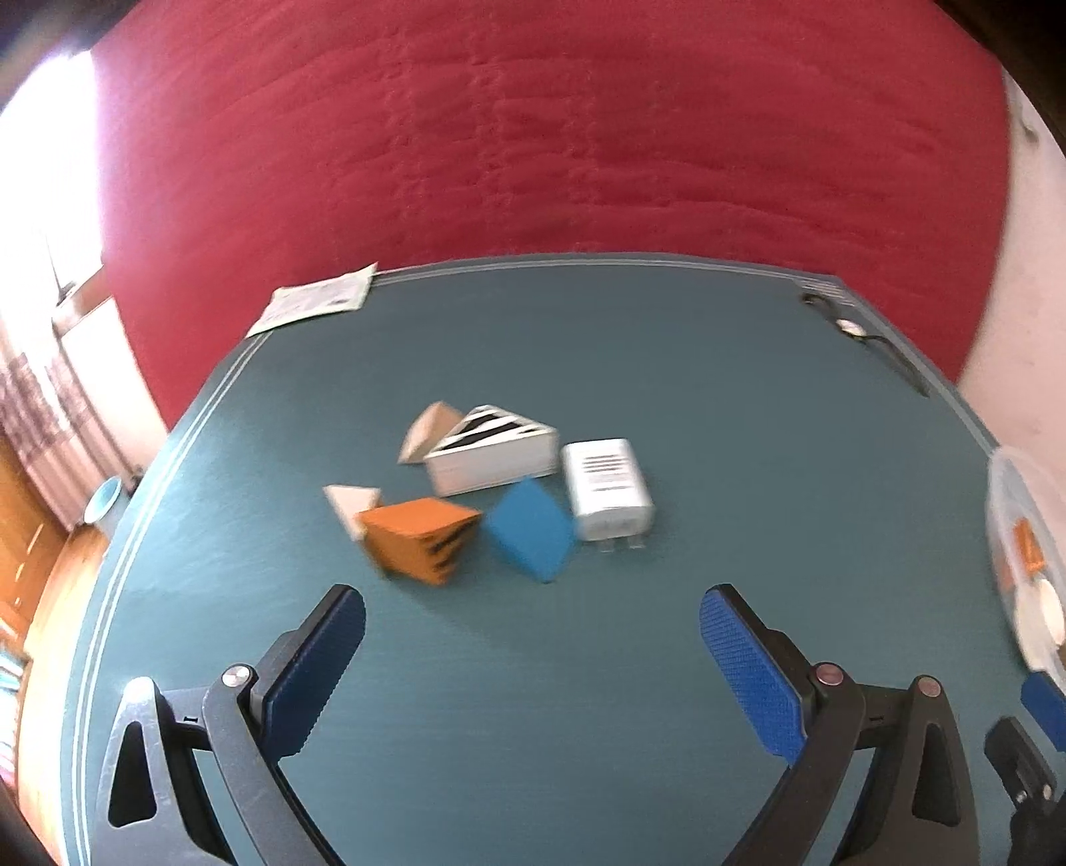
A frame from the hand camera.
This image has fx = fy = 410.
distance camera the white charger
17.4 cm or so.
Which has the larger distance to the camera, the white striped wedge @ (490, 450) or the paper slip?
The paper slip is the more distant one.
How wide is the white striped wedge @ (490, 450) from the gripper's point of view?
I'd say 4.0 cm.
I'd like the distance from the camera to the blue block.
The camera is 16.8 cm from the blue block.
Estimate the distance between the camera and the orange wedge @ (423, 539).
14.7 cm or so.
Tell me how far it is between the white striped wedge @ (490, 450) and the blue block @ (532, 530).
They're about 4.3 cm apart.
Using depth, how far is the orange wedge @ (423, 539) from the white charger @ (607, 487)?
Straight line: 7.9 cm.
